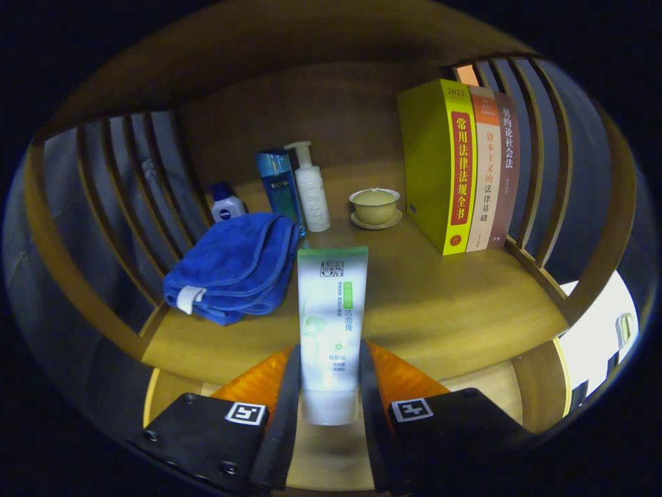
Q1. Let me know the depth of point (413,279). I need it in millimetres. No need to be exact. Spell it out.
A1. Two hundred sixty-eight millimetres

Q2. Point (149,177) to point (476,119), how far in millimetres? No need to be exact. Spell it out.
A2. Four hundred seventy-one millimetres

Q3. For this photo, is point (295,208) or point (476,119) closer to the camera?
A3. Point (476,119)

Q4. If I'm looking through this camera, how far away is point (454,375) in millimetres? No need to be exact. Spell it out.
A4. One hundred forty-six millimetres

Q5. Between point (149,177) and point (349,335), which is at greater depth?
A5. Point (149,177)

